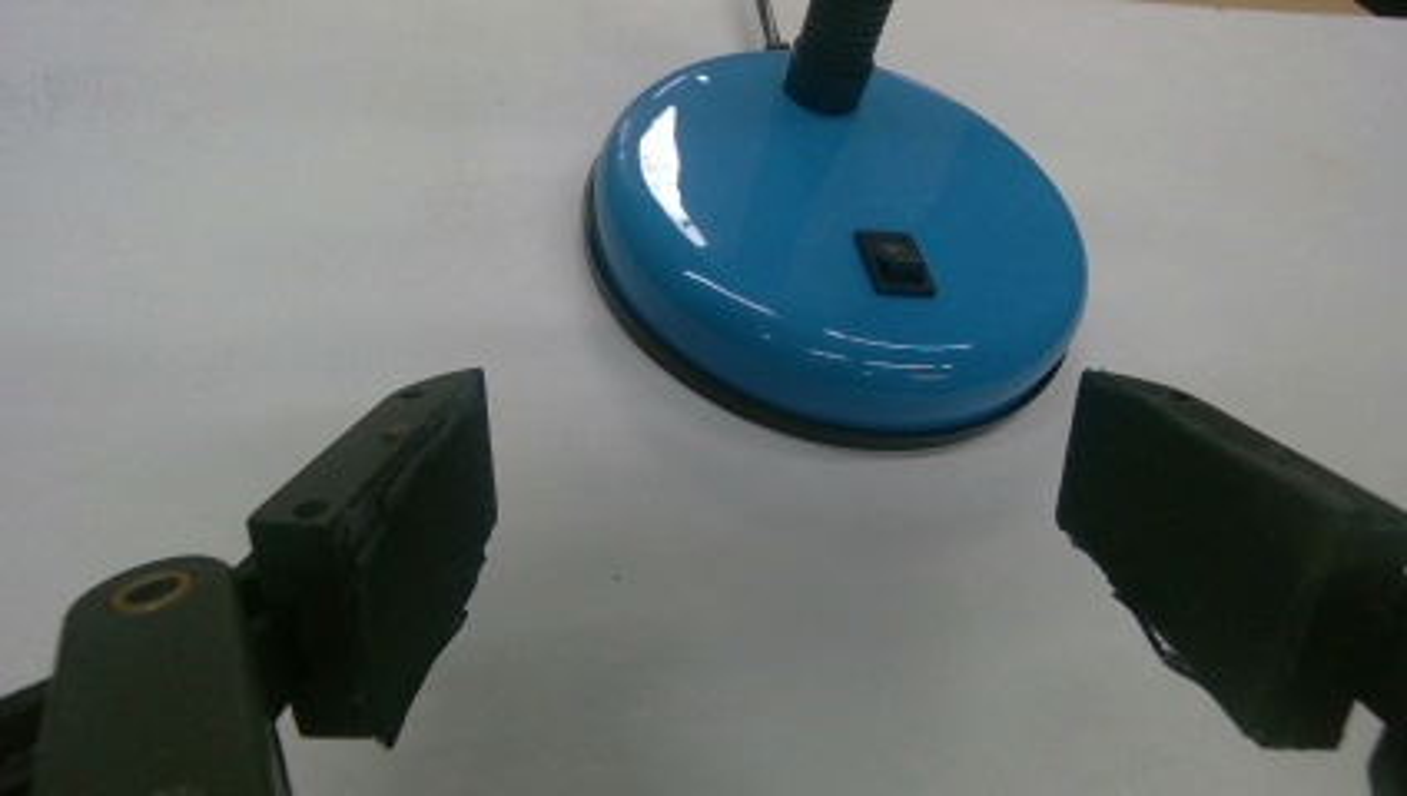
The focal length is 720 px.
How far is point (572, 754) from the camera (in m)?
0.121
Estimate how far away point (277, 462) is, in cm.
14.3
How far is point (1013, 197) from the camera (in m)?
0.204
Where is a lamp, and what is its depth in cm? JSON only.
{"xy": [837, 270], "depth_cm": 17.2}
